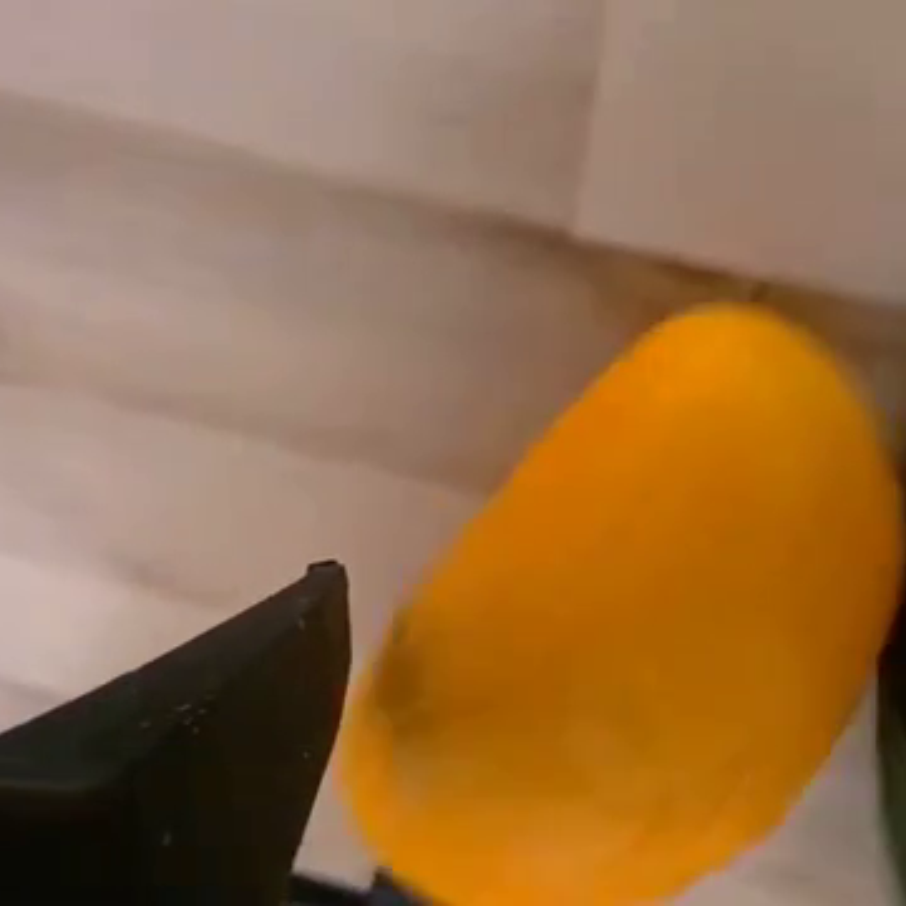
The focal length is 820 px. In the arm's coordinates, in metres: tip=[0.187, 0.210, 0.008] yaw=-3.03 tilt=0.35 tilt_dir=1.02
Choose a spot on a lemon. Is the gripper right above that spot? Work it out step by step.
Lemon: pixel (627, 617)
Going straight down, the gripper lands at: (627, 598)
Error right in the image ~ 0.002 m
Error up in the image ~ 0.015 m (measured parallel to the ground, though from here the point appears below the landing spot)
Image right, in the arm's axes = (cos(yaw), sin(yaw)) = (cos(-3.03), sin(-3.03)) = (-0.994, -0.111)
Image up, in the arm's axes = (-sin(yaw), cos(yaw)) = (0.111, -0.994)
Move = error right * image right + error up * image up = 0.002 * (-0.994, -0.111) + 0.015 * (0.111, -0.994) = (0.000, -0.015) m
New position = tip + move = (0.187, 0.210) + (0.000, -0.015) = (0.187, 0.195) m
Distance to move = sqrt(0.000**2 + (-0.015)**2) = 0.015 m
Lined up (within 0.02 m)? 0.015 < 0.02, so yes
